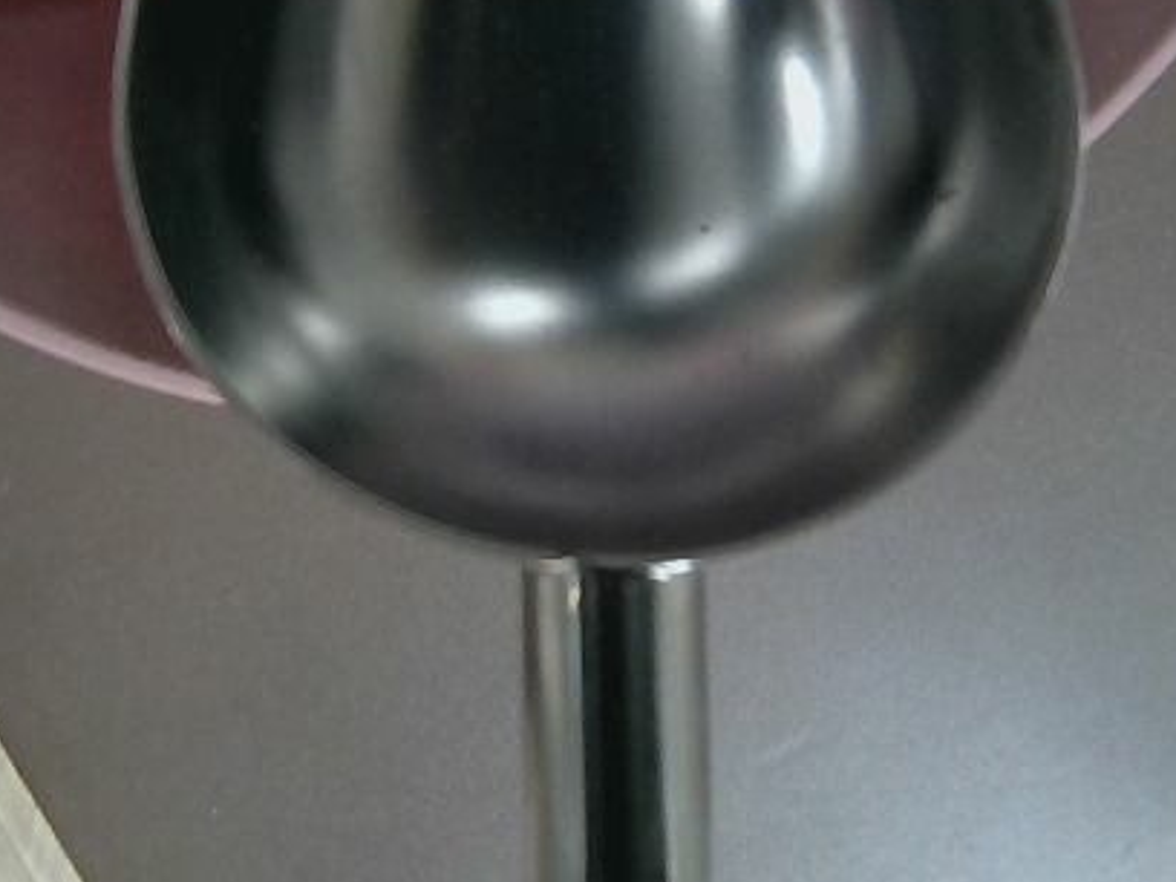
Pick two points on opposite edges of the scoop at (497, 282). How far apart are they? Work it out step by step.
Physical size ≈ 8.8 cm
Edge pixels: (154, 282), (1044, 282)
Size in the image = 1044 − 154 = 890 px
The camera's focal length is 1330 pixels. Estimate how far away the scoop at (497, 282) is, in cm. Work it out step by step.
Depth = focal length × physical size ÷ size in the image = 1330 × 8.8 ÷ 890 = 13.2 cm
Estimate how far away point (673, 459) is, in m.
0.123
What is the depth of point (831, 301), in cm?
13.2
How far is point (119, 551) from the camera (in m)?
0.278
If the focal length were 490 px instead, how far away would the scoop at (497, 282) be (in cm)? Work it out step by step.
Depth = focal length × physical size ÷ size in the image = 490 × 8.8 ÷ 890 = 4.8 cm
